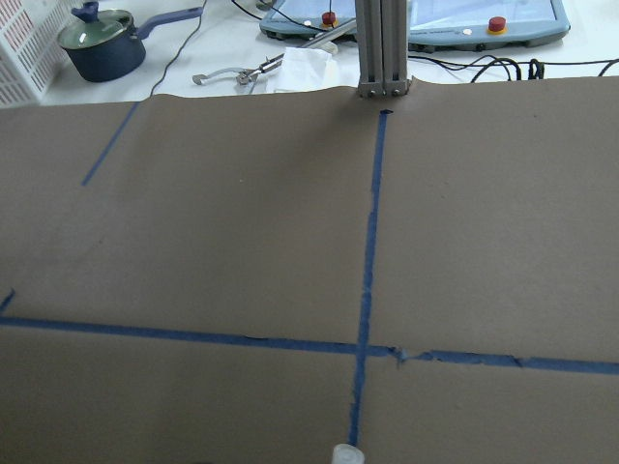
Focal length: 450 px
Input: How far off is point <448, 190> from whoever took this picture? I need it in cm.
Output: Approximately 49.5 centimetres.
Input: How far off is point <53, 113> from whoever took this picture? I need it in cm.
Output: Approximately 74.8 centimetres.
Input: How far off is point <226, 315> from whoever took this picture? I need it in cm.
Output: Approximately 43.9 centimetres.
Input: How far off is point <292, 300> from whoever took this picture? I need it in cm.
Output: Approximately 43.8 centimetres.
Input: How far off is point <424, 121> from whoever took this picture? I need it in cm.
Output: Approximately 57.7 centimetres.
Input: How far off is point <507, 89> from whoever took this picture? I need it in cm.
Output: Approximately 59.1 centimetres.
